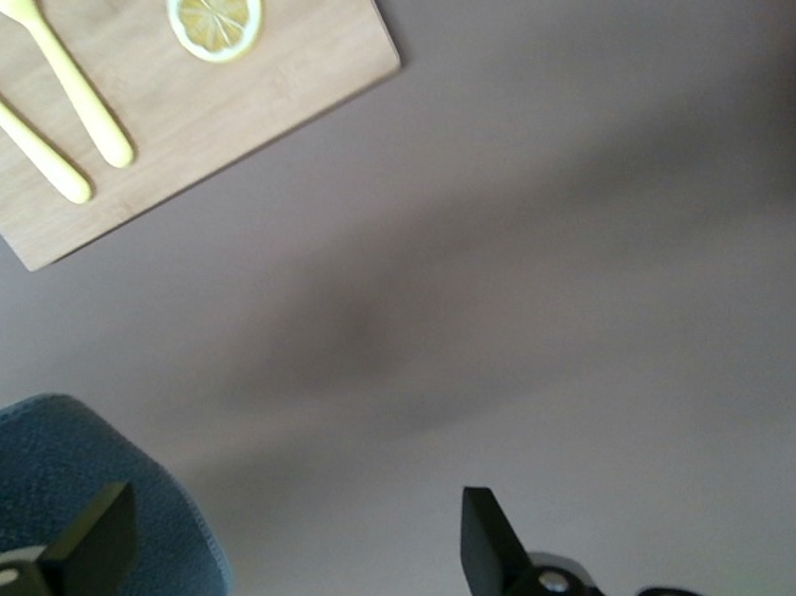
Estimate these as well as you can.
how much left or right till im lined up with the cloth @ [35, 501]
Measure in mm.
left by 82 mm
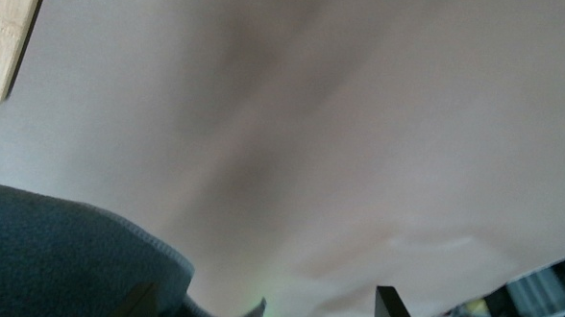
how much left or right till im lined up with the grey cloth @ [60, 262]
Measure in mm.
left by 88 mm
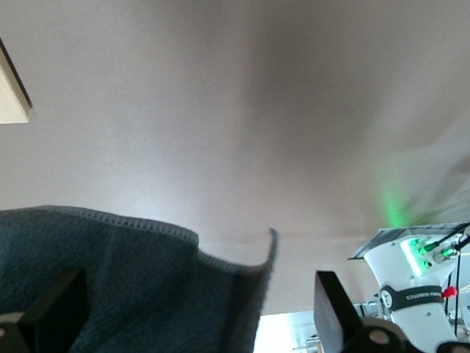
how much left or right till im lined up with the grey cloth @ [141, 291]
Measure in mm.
left by 25 mm
